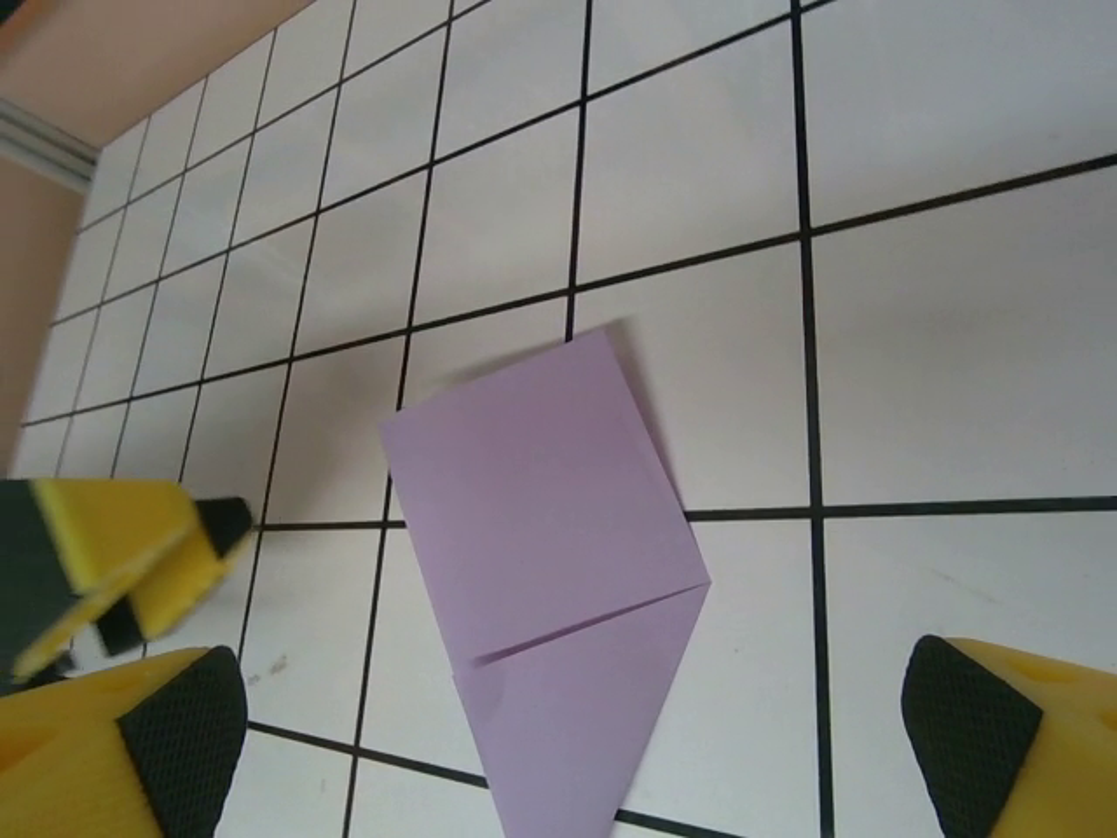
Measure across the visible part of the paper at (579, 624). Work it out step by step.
Real size ≈ 17.2 cm
Edge pixels: (497, 373), (631, 781)
Size in pixels = sqrt((631 - 497)^2 + (781 - 373)^2) = 429 px
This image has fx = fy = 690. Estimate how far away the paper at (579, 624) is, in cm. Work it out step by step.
Distance = focal length * real size / size in pixels = 690 * 17.2 / 429 = 27.7 cm
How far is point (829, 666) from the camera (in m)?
0.206
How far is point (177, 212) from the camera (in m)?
0.560
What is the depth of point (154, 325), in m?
0.528
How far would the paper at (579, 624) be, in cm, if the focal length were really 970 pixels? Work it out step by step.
Distance = focal length * real size / size in pixels = 970 * 17.2 / 429 = 38.9 cm
